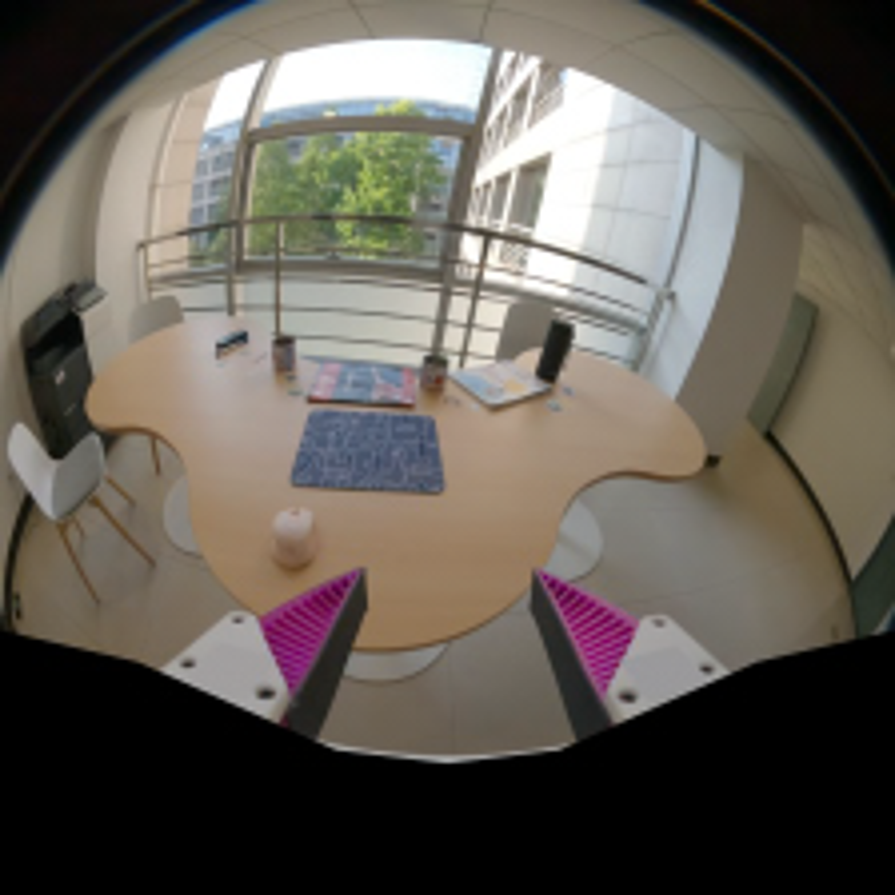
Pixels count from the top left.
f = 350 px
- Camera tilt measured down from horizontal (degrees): 39
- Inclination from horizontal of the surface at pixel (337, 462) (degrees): 1
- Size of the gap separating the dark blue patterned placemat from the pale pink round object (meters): 0.083
